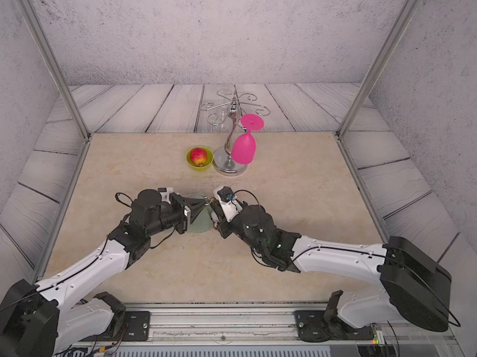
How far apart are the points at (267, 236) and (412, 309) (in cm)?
26.3
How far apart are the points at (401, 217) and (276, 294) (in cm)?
51.1
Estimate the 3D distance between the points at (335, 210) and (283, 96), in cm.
48.7
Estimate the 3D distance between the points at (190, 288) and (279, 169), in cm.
57.2
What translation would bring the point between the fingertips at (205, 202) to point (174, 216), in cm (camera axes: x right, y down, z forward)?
-8.2, 2.1, -8.1
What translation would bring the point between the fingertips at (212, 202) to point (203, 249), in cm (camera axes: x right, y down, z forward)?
-2.4, 17.0, 8.6
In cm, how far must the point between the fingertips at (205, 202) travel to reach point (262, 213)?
20.8
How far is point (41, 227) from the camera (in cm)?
93.6
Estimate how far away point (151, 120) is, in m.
1.217
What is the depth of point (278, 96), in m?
1.127
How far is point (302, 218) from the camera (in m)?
0.962
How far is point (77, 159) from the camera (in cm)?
120.7
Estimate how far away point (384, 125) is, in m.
0.990
